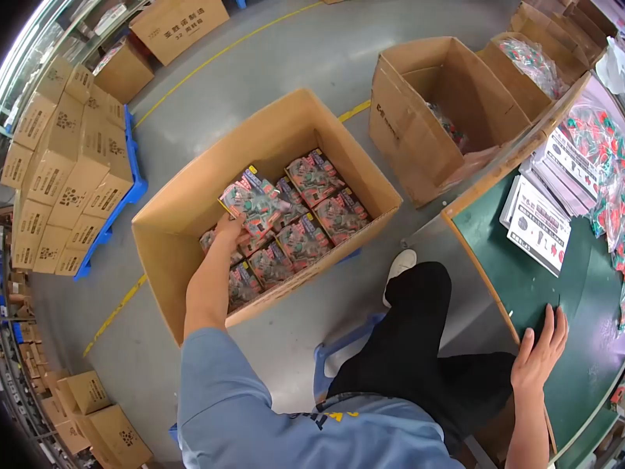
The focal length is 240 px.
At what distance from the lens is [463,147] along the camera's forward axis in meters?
0.88

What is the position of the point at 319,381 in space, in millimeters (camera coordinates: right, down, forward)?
(15, 515, 735)

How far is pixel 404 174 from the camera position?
0.95 metres

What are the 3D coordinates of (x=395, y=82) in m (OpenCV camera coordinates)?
(0.249, -0.480, 0.613)

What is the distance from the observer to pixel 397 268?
3.348 feet

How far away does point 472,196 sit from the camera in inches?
10.12

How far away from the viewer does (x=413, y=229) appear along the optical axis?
1108 mm

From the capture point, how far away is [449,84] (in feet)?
2.70

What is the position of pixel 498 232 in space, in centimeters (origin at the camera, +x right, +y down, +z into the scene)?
(27.7, -0.3, 28.3)

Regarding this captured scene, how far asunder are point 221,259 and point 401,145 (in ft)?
2.37

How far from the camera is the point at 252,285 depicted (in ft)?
2.71

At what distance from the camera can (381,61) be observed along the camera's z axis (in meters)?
0.62

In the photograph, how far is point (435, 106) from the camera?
964 mm
